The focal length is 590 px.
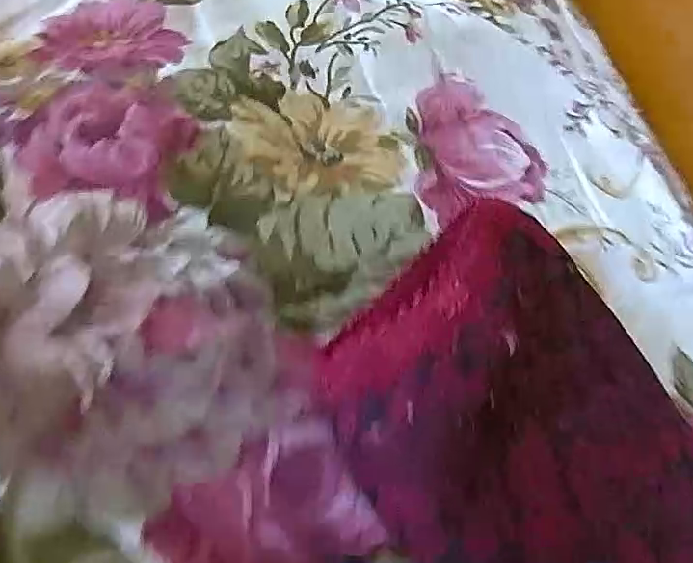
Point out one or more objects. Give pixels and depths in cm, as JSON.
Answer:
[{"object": "rose cover", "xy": [93, 170], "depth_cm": 12.1}]

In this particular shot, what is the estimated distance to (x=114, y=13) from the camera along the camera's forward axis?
0.470ft

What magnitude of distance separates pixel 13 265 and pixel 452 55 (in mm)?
171

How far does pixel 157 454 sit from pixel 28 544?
0.029 m

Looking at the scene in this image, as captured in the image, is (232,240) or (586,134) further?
(586,134)

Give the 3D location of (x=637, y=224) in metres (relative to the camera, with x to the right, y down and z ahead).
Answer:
(0.121, -0.029, 0.231)

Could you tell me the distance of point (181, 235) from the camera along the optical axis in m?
0.125

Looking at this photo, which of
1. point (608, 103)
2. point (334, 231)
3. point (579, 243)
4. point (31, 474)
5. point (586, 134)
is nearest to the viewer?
point (31, 474)

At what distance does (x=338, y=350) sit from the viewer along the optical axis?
129 millimetres

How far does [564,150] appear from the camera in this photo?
0.740ft

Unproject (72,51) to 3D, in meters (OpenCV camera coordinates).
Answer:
(-0.070, -0.061, 0.131)

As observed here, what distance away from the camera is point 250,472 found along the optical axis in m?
0.109

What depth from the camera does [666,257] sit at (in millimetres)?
232

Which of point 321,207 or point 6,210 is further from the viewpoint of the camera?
point 321,207

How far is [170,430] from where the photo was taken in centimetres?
10.5

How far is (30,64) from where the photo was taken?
124 millimetres

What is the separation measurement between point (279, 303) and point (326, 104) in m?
0.067

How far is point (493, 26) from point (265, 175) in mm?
156
